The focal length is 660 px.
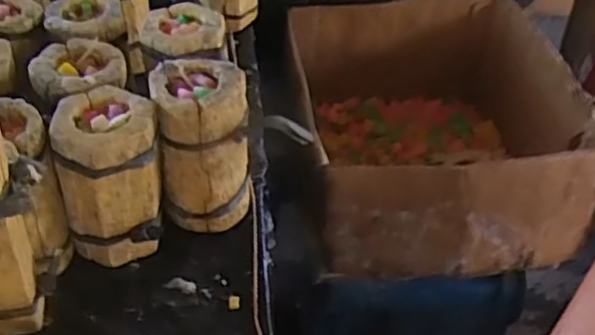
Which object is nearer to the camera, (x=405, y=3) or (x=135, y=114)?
(x=135, y=114)

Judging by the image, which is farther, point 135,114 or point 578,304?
point 135,114

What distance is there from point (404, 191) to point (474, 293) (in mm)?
294

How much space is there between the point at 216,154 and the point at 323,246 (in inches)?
11.90

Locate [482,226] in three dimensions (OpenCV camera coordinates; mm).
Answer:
(231, 73, 860)

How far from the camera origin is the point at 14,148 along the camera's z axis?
523 millimetres

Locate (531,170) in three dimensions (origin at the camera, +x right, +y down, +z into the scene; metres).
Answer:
(0.285, 0.002, 0.836)

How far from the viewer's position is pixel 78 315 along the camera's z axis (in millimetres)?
595

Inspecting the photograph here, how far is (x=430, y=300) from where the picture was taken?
1.036m

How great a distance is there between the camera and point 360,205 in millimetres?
834

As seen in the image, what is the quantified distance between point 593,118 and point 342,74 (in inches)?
16.43

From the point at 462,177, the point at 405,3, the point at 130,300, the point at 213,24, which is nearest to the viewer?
the point at 130,300

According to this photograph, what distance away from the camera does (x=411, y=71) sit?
1.182 metres

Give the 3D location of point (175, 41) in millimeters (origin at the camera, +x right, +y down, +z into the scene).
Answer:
(-128, -132, 680)

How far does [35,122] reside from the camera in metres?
0.561

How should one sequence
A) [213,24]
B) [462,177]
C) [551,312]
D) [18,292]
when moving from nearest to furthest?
[18,292], [213,24], [462,177], [551,312]

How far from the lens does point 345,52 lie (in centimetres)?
112.5

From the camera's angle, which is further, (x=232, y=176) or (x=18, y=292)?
(x=232, y=176)

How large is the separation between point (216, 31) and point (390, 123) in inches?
22.33

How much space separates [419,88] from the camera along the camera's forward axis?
1212mm

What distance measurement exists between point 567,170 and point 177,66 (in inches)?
20.08

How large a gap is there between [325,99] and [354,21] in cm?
15.9

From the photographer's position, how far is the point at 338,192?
82.6 centimetres
